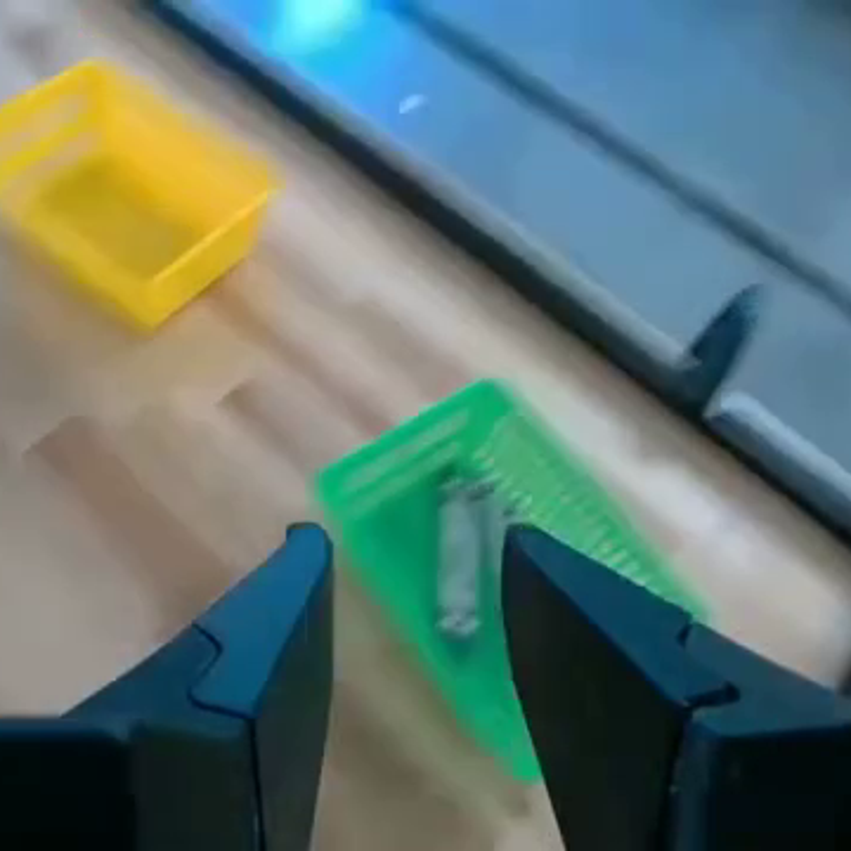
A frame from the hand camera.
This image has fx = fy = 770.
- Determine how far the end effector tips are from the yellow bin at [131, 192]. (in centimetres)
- 43.4 centimetres.
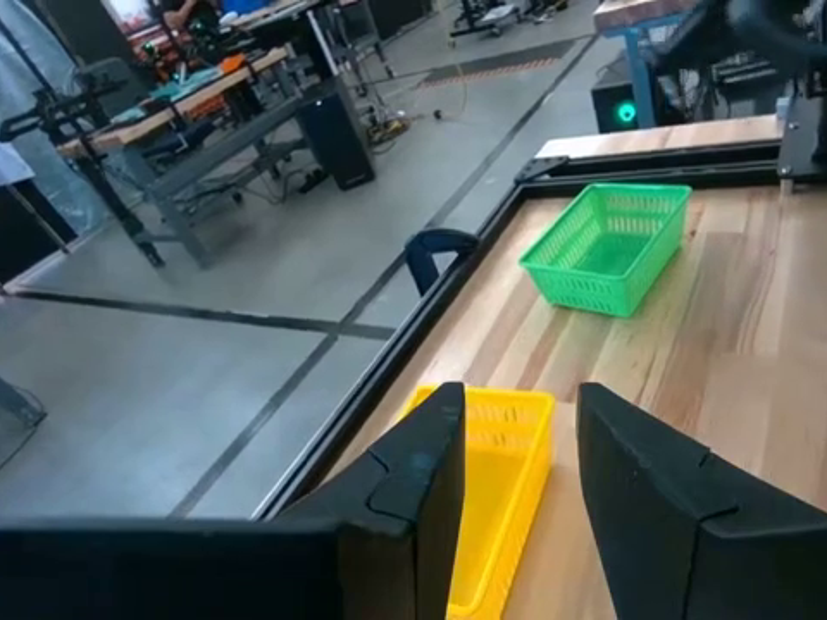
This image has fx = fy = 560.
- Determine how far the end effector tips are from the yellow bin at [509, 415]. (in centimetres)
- 29.7 centimetres.
